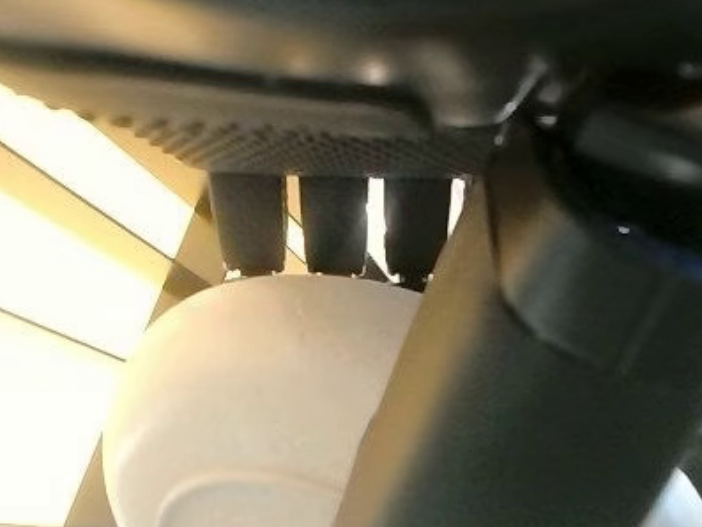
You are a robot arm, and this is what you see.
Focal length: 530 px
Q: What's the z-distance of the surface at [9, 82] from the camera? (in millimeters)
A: approx. 60 millimeters
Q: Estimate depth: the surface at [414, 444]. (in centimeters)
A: approx. 6.7 centimeters
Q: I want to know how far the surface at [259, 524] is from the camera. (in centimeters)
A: approx. 12.5 centimeters
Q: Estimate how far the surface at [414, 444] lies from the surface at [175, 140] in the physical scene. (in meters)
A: approx. 0.048 meters
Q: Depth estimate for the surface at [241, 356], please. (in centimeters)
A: approx. 11.6 centimeters
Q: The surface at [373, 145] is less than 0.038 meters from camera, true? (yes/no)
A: no
